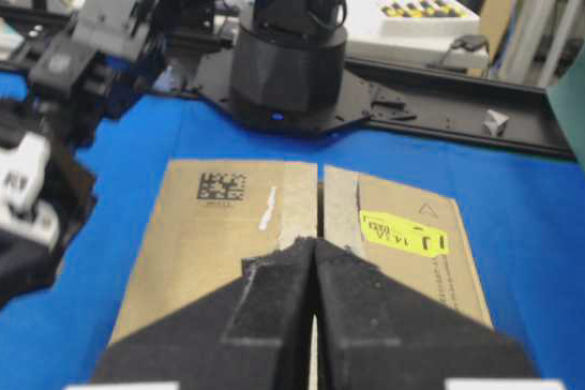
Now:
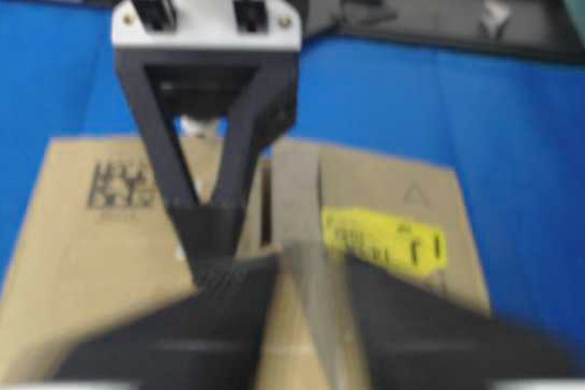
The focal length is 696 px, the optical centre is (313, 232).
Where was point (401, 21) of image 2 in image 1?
[419, 120]
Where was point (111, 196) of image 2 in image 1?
[213, 192]
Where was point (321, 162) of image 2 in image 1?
[359, 183]
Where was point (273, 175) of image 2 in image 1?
[325, 187]
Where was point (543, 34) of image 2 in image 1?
[537, 137]
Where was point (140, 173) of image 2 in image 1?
[233, 180]
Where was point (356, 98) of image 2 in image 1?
[381, 170]
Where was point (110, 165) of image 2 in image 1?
[212, 175]
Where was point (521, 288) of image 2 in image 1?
[511, 311]
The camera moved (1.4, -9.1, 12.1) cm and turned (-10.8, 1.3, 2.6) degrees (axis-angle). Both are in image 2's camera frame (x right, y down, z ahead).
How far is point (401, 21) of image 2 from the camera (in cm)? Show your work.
Same point in image 1: (419, 120)
Lens distortion: small
Corrected for the turn = (419, 120) rotated by (10.8, -1.3, -2.6) degrees = (399, -25)
Shift in y = -25 - 21 = -46 px
Pixels from centre = -25 - 232 = -257 px
Depth = (focal length × move down - pixels from centre × move ahead) / shift = (696 × (-9.1) - (-257) × 12.1) / (-46) = (-6333.6 - (-3109.7)) / (-46) = -3223.9 / (-46) = 70.1 cm
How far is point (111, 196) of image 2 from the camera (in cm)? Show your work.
Same point in image 1: (213, 192)
Lens distortion: small
Corrected for the turn = (213, 192) rotated by (10.8, -1.3, -2.6) degrees = (189, 62)
Shift in y = 62 - 196 = -134 px
Pixels from centre = 62 - 232 = -170 px
Depth = (focal length × move down - pixels from centre × move ahead) / shift = (696 × (-9.1) - (-170) × 12.1) / (-134) = (-6333.6 - (-2057)) / (-134) = -4276.6 / (-134) = 31.9 cm
